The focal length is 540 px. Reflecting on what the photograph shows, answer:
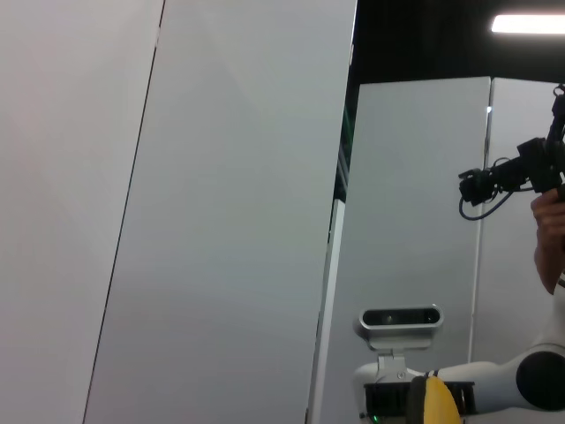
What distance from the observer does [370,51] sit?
14.882ft

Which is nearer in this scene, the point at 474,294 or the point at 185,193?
the point at 185,193

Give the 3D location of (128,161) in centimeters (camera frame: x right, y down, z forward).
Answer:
(-26.6, -9.5, 96.8)

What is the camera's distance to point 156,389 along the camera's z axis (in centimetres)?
89.3

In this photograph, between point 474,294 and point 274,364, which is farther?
point 474,294

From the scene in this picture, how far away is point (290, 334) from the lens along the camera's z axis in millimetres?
895

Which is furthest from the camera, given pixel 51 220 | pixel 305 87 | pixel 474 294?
pixel 474 294

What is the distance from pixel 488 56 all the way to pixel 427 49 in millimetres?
460

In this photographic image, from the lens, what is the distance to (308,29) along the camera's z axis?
1032 mm

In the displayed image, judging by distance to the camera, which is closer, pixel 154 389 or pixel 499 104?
pixel 154 389

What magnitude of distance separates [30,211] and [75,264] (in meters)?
0.13

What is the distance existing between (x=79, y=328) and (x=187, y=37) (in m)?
0.58

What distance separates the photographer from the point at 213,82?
1024 mm

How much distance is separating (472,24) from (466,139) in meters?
2.81

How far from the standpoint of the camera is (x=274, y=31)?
1040 mm

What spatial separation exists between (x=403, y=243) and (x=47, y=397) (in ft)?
3.26

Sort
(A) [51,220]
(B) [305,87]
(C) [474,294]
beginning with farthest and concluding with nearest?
(C) [474,294] > (B) [305,87] > (A) [51,220]

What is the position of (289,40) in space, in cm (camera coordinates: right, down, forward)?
(2.4, -33.3, 103.1)

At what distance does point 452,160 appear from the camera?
153.1 cm

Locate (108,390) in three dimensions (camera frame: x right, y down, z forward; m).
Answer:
(-0.278, 0.292, 0.897)

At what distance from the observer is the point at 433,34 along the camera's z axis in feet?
13.50

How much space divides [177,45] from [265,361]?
0.62 m

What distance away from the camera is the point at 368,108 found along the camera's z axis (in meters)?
1.67
